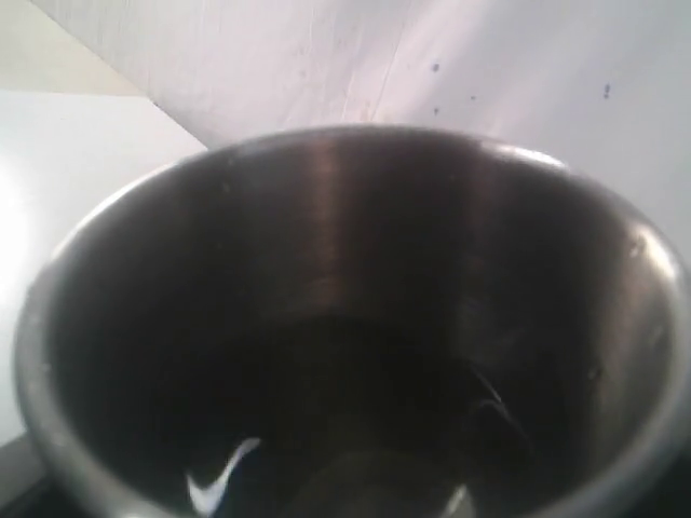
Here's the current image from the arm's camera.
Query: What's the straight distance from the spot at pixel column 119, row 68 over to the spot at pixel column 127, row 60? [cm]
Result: 4.4 cm
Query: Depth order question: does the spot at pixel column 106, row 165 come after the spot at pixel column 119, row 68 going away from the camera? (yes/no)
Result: No
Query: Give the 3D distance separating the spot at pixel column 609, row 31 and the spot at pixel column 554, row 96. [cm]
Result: 6.0 cm
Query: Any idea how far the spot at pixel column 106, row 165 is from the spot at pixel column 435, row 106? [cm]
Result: 44.3 cm
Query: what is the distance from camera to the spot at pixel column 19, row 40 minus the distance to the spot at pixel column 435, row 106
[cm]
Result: 60.4 cm
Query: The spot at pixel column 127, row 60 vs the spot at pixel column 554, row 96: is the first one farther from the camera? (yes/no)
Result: Yes
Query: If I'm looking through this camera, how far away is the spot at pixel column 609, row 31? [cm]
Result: 40.2 cm
